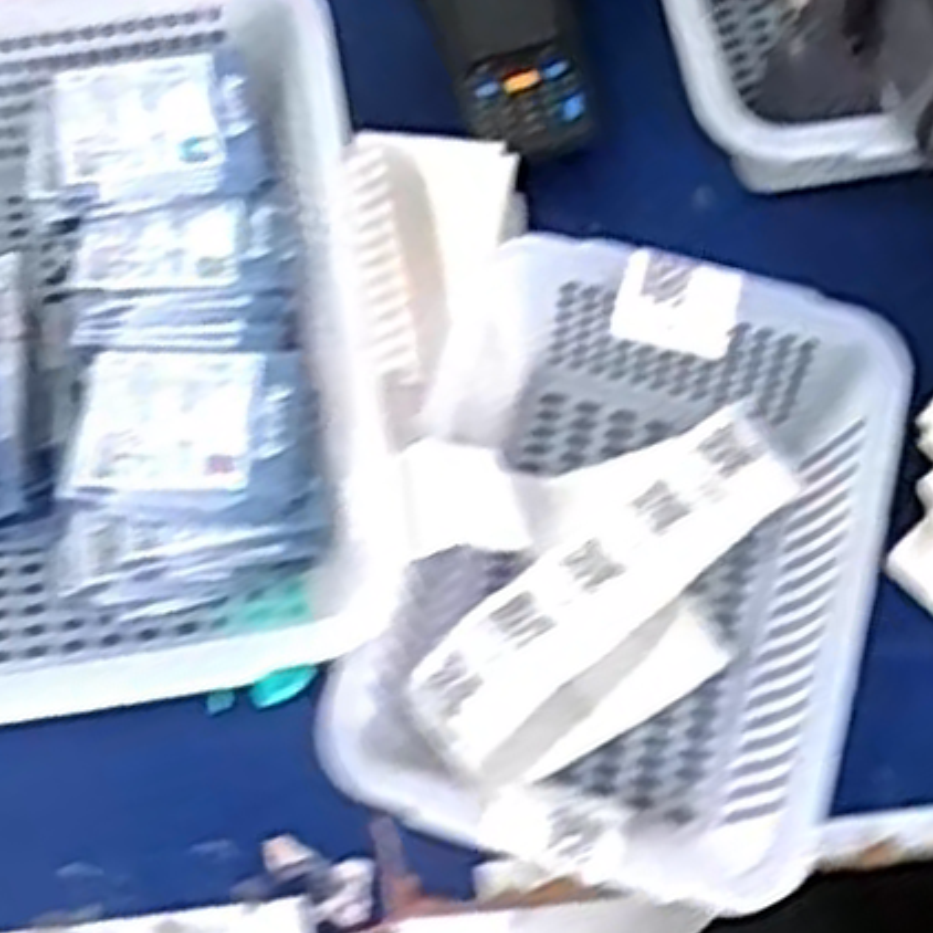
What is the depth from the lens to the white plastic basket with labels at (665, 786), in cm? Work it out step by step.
Edges: (708, 263), (549, 877)
Actual size across the line of sight ≈ 28.1 cm
Apparent size = √((708 - 549)² + (877 - 263)²) = 634 px
Focal length ≈ 1580 px
Distance = focal length · actual size / apparent size = 1580 · 28.1 / 634 = 70.0 cm
